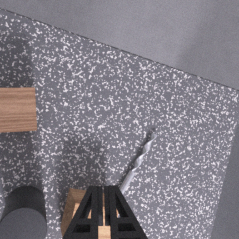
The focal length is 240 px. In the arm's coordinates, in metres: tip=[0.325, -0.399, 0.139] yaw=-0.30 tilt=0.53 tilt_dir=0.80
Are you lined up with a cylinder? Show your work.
Cylinder: at (23, 218)
Where the gripper would land: (69, 149)
Error right in the picture ≈ -0.042 m
Error up in the picture ≈ -0.039 m
Picture right, in the arm's axes = (cos(yaw), sin(yaw)) = (cos(-0.30), sin(-0.30)) = (0.955, -0.296)
Picture up, in the arm's axes = (-sin(yaw), cos(yaw)) = (0.296, 0.955)
Move = error right × picture right + error up × picture up = -0.042 × (0.955, -0.296) + (-0.039) × (0.296, 0.955) = (-0.052, -0.025) m
New position = tip + move = (0.325, -0.399) + (-0.052, -0.025) = (0.273, -0.424) m
Length of the move = √((-0.052)² + (-0.025)²) = 0.058 m
Lined up (within 0.02 m)? 0.058 ≥ 0.02, so no
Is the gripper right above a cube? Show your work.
Cube: at (12, 109)
Where the gripper would land: (69, 149)
Error right in the picture ≈ -0.048 m
Error up in the picture ≈ 0.042 m
Picture right, in the arm's axes = (cos(yaw), sin(yaw)) = (cos(-0.30), sin(-0.30)) = (0.955, -0.296)
Picture up, in the arm's axes = (-sin(yaw), cos(yaw)) = (0.296, 0.955)
Move = error right × picture right + error up × picture up = -0.048 × (0.955, -0.296) + 0.042 × (0.296, 0.955) = (-0.033, 0.054) m
New position = tip + move = (0.325, -0.399) + (-0.033, 0.054) = (0.292, -0.345) m
Length of the move = √((-0.033)² + 0.054²) = 0.063 m
Lined up (within 0.02 m)? 0.063 ≥ 0.02, so no
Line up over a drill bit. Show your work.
Drill bit: at (137, 164)
Where the gripper would land: (69, 149)
Error right in the picture ≈ 0.070 m
Error up in the picture ≈ -0.019 m
Picture right, in the arm's axes = (cos(yaw), sin(yaw)) = (cos(-0.30), sin(-0.30)) = (0.955, -0.296)
Picture up, in the arm's axes = (-sin(yaw), cos(yaw)) = (0.296, 0.955)
Move = error right × picture right + error up × picture up = 0.070 × (0.955, -0.296) + (-0.019) × (0.296, 0.955) = (0.061, -0.039) m
New position = tip + move = (0.325, -0.399) + (0.061, -0.039) = (0.386, -0.438) m
Length of the move = √(0.061² + (-0.039)²) = 0.072 m
Lined up before moving (within 0.02 m)? 0.072 ≥ 0.02, so no
